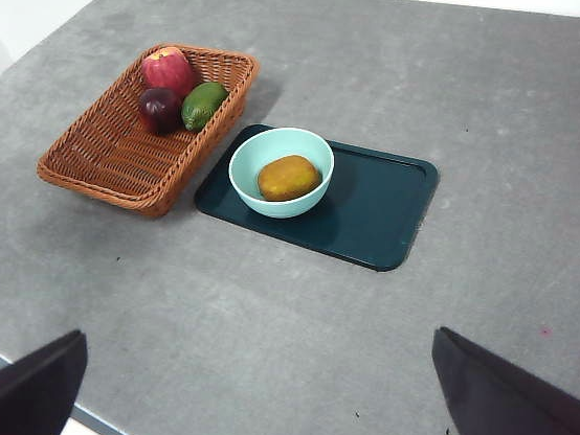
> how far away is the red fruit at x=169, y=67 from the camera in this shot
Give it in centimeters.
Approximately 66.1 cm
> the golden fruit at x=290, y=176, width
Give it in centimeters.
Approximately 6.9 cm
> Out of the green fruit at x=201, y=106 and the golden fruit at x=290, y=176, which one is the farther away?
The green fruit
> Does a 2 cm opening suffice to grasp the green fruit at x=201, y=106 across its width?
No
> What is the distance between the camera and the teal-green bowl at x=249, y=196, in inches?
Approximately 21.7 in
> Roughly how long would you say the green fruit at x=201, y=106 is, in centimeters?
Approximately 7.6 cm
